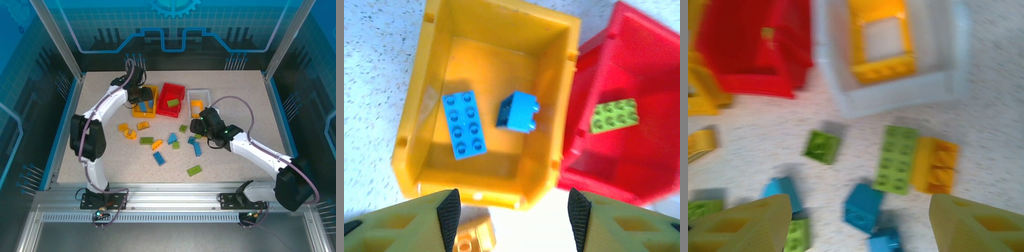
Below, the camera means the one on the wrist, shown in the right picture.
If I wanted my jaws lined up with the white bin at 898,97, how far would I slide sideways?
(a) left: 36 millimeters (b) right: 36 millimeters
(b)
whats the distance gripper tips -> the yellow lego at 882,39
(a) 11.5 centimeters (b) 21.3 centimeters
(b)
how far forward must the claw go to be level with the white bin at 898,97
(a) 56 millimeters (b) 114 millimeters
(b)
